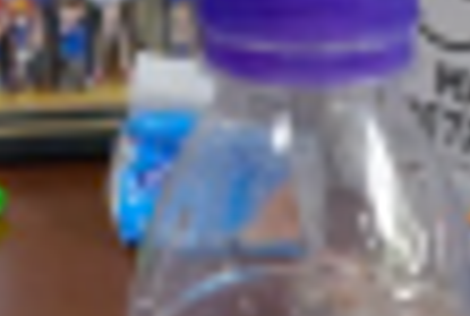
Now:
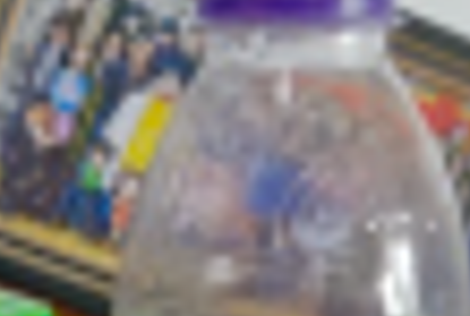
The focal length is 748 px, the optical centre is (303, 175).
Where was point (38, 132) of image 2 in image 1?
out of view
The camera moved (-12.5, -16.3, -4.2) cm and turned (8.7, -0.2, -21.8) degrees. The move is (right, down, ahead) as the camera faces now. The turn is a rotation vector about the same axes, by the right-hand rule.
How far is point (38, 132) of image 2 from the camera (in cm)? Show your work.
In image 1: out of view, so can't triangulate
Depth by eye: about 62.1 cm
